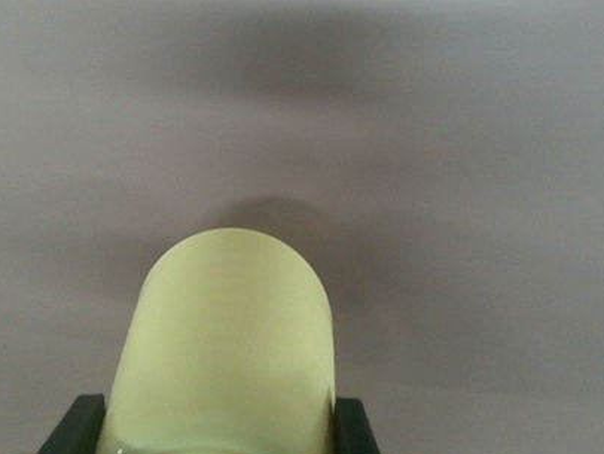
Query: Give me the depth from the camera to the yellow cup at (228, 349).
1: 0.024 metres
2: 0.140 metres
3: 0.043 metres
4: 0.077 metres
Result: 2
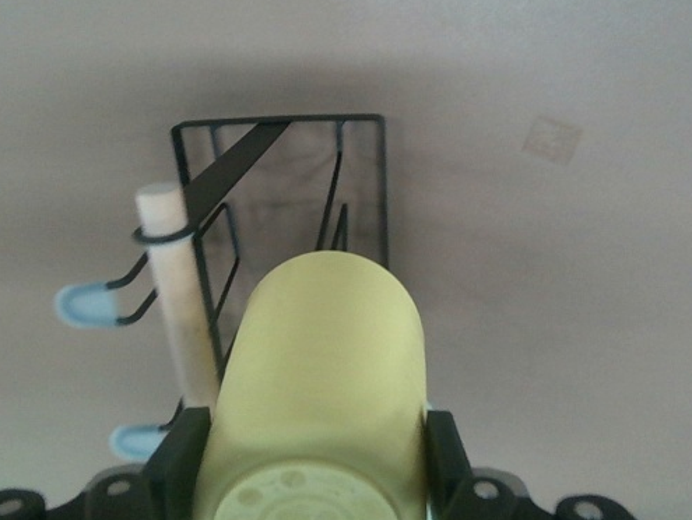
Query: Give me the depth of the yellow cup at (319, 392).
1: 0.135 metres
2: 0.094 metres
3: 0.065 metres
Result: 1
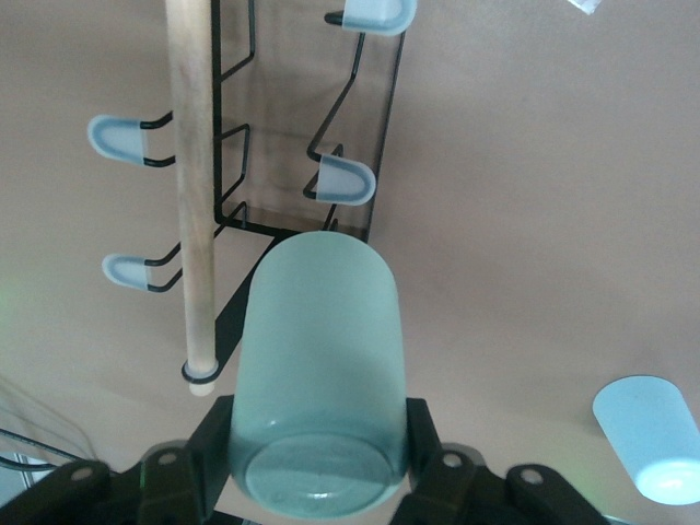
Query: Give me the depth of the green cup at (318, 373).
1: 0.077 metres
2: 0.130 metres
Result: 2
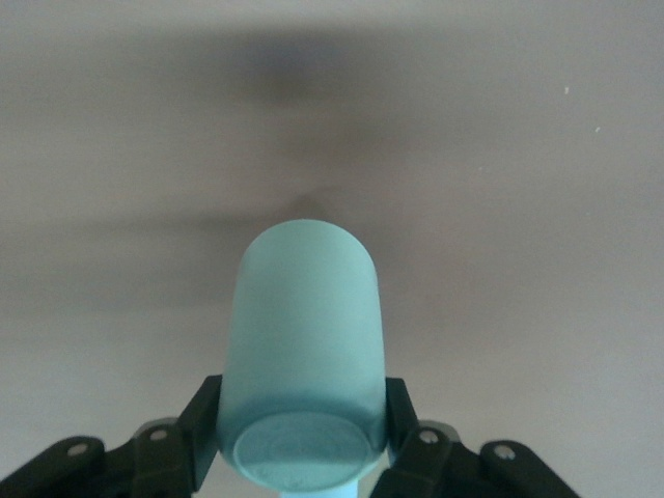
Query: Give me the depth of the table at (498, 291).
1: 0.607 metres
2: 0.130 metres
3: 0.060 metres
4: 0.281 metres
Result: 4
